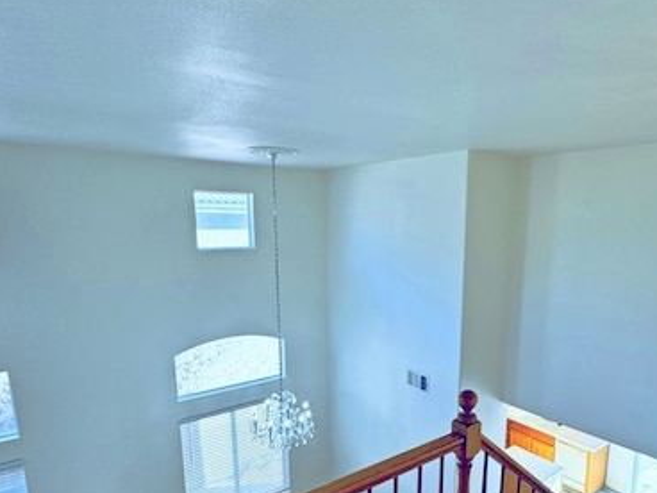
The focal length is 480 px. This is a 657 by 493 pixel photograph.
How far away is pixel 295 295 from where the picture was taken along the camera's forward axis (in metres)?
6.54

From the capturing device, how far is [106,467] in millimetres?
5344

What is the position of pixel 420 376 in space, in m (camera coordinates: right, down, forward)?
(1.05, 1.46, 5.11)

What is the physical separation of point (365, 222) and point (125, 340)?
2.99 meters

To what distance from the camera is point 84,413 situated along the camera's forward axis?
5.24 m

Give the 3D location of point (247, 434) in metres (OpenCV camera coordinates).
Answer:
(-1.04, 2.53, 6.29)

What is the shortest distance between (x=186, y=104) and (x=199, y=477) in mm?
4753

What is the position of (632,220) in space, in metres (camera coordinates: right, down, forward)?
(2.73, -0.23, 3.97)

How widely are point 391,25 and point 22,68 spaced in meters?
1.79

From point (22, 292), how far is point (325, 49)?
4.20 metres

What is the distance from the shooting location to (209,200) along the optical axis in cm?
596

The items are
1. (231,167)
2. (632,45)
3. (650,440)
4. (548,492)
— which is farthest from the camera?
(231,167)

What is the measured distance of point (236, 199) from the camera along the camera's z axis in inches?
243

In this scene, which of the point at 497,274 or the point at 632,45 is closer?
the point at 632,45

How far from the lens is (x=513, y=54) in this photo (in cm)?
205

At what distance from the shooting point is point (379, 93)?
2763 millimetres

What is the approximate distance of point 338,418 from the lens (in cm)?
664

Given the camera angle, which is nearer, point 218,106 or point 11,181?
point 218,106

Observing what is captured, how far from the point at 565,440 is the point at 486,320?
5.39m

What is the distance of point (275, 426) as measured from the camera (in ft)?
16.3

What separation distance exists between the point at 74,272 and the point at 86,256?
0.20 m

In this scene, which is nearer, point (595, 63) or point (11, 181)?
point (595, 63)

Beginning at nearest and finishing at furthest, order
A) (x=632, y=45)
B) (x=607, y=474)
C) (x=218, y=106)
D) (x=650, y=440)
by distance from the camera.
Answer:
(x=632, y=45), (x=218, y=106), (x=650, y=440), (x=607, y=474)
